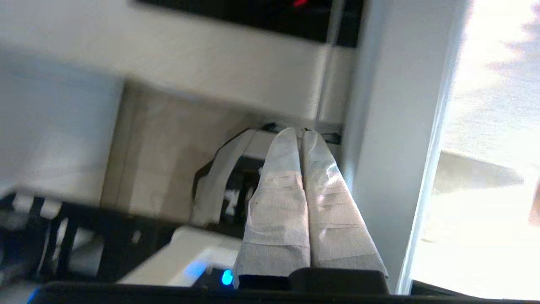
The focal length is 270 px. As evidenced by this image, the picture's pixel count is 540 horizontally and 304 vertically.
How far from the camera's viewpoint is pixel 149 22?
1.206 ft

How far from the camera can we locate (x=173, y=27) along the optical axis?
36.5 cm

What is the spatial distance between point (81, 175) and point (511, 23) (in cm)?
122.3

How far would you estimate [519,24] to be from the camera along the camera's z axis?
339 mm

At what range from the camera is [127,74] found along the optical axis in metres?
0.38

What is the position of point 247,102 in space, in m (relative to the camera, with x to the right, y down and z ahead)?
(-0.032, -0.067, 0.367)

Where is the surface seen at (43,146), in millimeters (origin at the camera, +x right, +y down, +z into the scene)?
(-706, -19, 835)

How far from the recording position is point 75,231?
41.6 cm

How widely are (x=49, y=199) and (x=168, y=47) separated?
303 mm

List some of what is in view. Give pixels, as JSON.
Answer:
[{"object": "grey door panel", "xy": [392, 127]}]

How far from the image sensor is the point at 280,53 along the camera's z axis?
0.35 m

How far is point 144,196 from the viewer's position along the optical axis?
117.5 centimetres

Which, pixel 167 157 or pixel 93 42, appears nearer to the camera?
pixel 93 42

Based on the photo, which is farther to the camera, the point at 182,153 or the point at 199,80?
the point at 182,153

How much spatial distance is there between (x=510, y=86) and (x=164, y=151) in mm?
1098

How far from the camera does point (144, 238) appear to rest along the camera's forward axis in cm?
41.0

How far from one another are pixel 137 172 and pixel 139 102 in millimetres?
297
